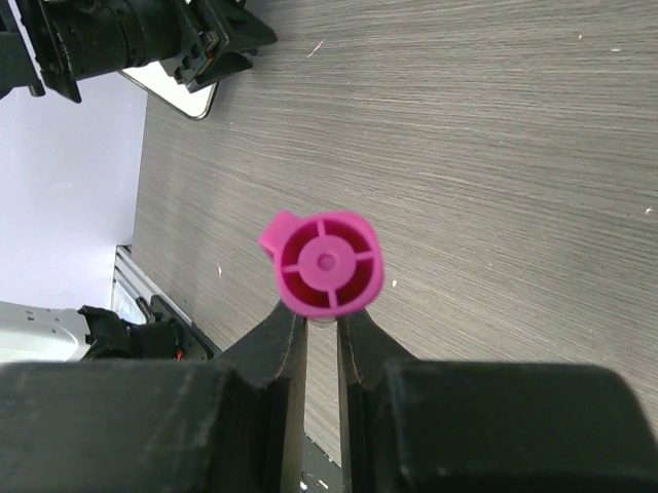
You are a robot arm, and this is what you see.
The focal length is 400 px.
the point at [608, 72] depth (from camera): 22 cm
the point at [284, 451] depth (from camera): 6 cm
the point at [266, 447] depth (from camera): 6 cm
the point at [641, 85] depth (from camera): 21 cm
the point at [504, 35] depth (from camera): 26 cm
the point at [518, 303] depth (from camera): 26 cm
